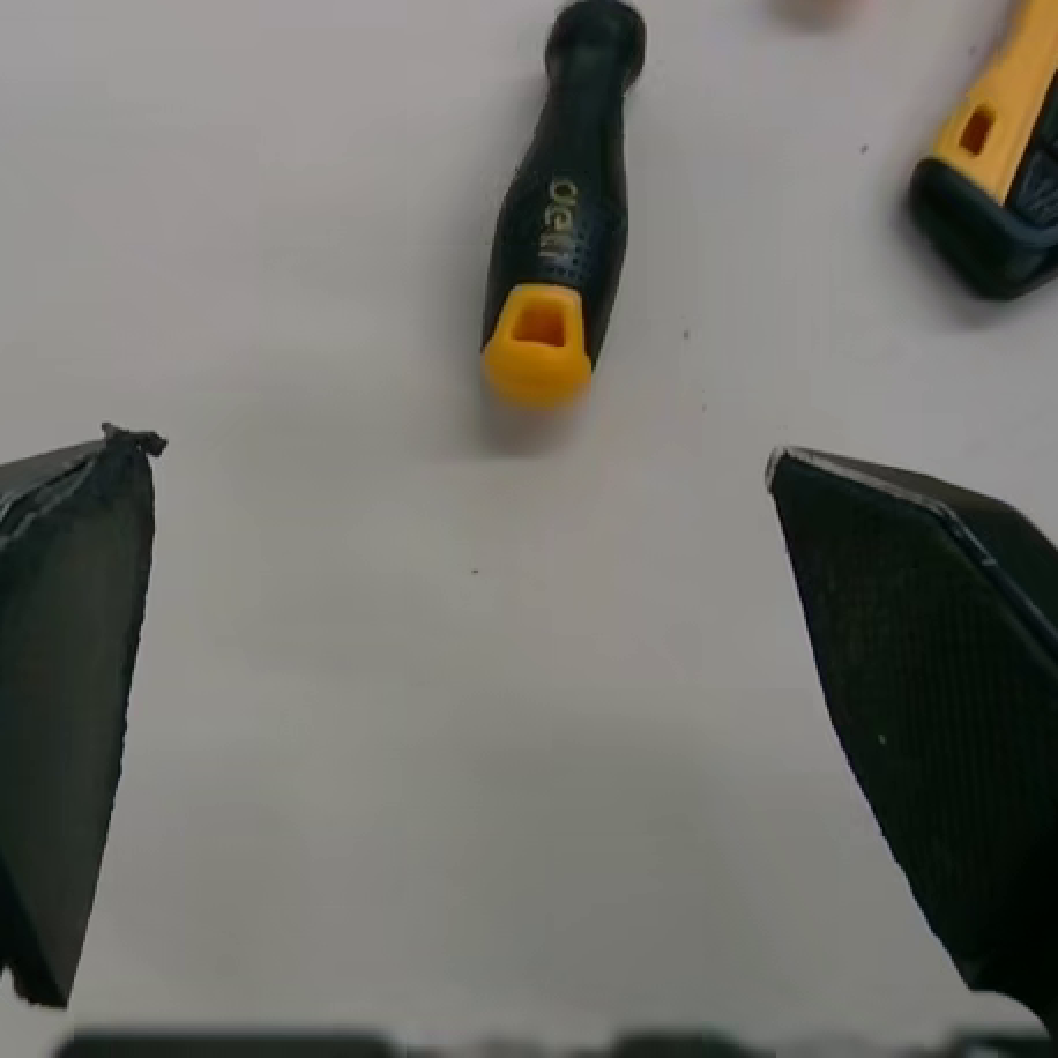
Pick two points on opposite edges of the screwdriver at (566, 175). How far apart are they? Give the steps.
True span ≈ 1.8 cm
Edge pixels: (521, 167), (625, 187)
Apparent span = √((625 − 521)² + (187 − 167)²) = 106 px
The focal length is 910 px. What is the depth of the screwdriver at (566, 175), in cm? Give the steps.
Distance = focal length × true span ÷ apparent span = 910 × 1.8 ÷ 106 = 15.5 cm
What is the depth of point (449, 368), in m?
0.171
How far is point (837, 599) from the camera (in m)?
0.086
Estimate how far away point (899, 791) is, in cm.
7.6
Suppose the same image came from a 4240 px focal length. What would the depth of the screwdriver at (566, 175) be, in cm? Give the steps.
Distance = focal length × true span ÷ apparent span = 4240 × 1.8 ÷ 106 = 72.0 cm
